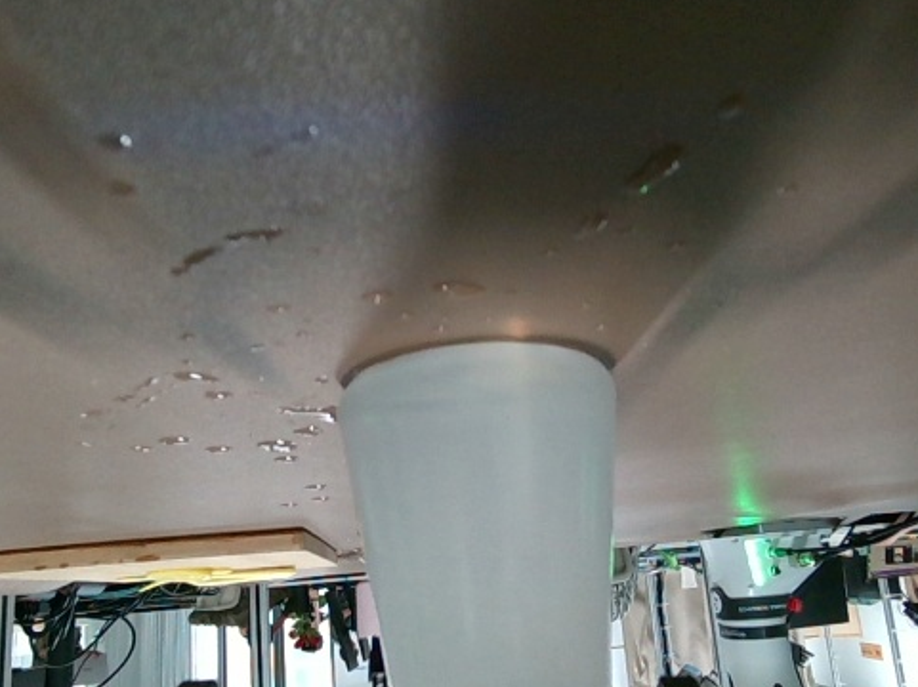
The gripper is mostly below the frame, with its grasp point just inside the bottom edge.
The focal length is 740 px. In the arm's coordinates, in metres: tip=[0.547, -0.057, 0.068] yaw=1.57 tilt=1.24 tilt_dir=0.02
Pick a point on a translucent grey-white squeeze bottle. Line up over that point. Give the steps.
Translucent grey-white squeeze bottle: at (487, 605)
Spot straight below the gripper: (424, 368)
Error right in the image ~ 0.011 m
Error up in the image ~ 0.014 m (measured parallel to the ground, though from here the point appears below the landing spot)
Image right, in the arm's axes = (cos(yaw), sin(yaw)) = (cos(1.57), sin(1.57)) = (0.001, 1.000)
Image up, in the arm's axes = (-sin(yaw), cos(yaw)) = (-1.000, 0.001)
Move = error right * image right + error up * image up = 0.011 * (0.001, 1.000) + 0.014 * (-1.000, 0.001) = (-0.014, 0.011) m
Target = tip + move = (0.547, -0.057) + (-0.014, 0.011) = (0.533, -0.046) m
Length of the move = sqrt((-0.014)**2 + 0.011**2) = 0.018 m
Lined up to begin with (within 0.02 m)? 0.018 < 0.02, so yes
